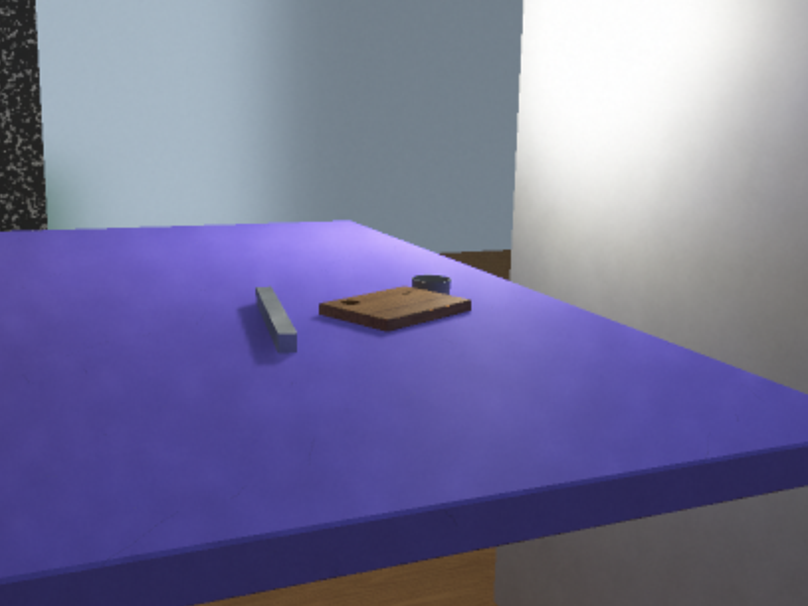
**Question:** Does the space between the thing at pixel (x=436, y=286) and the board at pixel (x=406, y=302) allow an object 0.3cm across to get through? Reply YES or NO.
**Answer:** YES

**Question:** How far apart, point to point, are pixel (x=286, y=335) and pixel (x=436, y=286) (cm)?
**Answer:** 24.9

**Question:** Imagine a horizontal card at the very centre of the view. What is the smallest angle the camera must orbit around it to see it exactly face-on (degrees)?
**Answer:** 77

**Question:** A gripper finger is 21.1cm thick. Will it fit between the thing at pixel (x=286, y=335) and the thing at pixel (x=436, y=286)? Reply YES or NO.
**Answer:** NO

